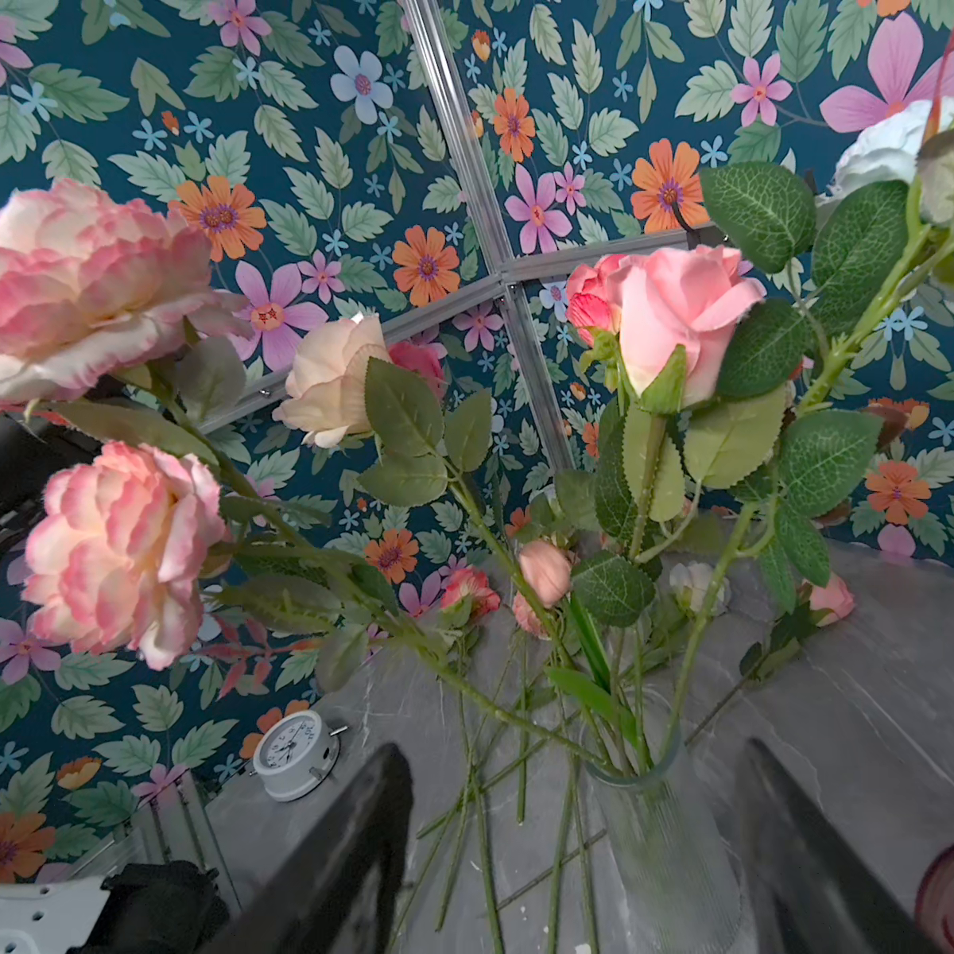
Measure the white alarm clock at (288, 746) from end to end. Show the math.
True size ~ 9.3 cm
Endpoints: (271, 727), (319, 783)
Size in the image = sqrt((319 - 271)**2 + (783 - 727)**2) = 74 px
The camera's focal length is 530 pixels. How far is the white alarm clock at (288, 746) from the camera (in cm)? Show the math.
Distance = focal length * true size / size in the image = 530 * 9.3 / 74 = 66.6 cm
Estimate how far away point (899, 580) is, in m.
0.638
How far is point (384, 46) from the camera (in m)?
0.767
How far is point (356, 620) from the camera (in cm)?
23.0
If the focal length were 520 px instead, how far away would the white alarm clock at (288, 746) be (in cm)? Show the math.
Distance = focal length * true size / size in the image = 520 * 9.3 / 74 = 65.4 cm
